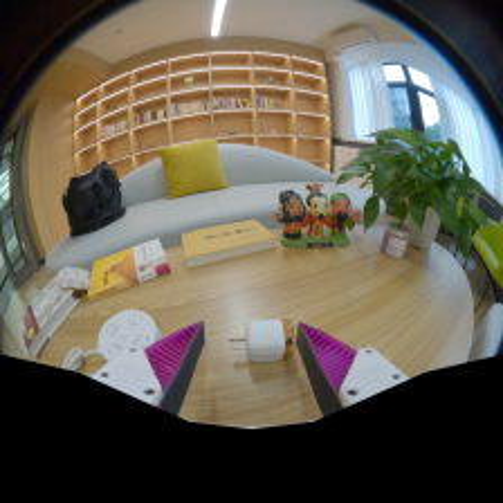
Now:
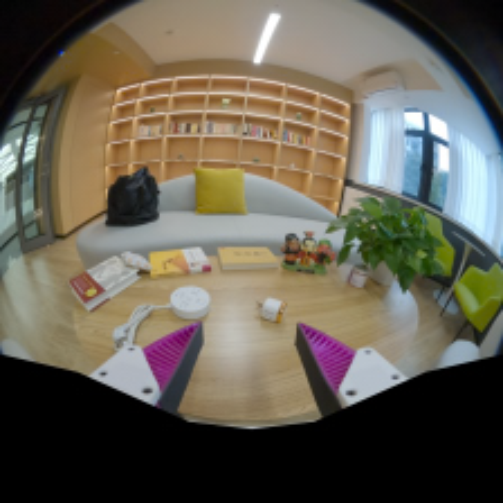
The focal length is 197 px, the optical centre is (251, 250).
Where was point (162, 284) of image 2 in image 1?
[102, 307]
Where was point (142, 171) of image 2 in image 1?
[99, 166]
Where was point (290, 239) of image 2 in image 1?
[288, 198]
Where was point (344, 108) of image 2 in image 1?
[318, 68]
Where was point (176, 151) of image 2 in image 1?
[145, 142]
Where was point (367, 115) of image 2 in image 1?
[343, 71]
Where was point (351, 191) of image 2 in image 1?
[341, 150]
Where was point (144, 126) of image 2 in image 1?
[109, 126]
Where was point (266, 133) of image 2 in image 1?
[238, 104]
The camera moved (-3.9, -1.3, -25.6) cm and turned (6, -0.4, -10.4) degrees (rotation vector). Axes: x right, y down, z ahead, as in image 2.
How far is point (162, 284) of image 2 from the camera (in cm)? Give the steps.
In image 1: (102, 307)
Lens distortion: too large to triangulate
Depth by eye ≈ 52.3 cm
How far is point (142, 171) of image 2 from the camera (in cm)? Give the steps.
In image 1: (99, 166)
Lens distortion: too large to triangulate
Depth by eye ≈ 108.9 cm
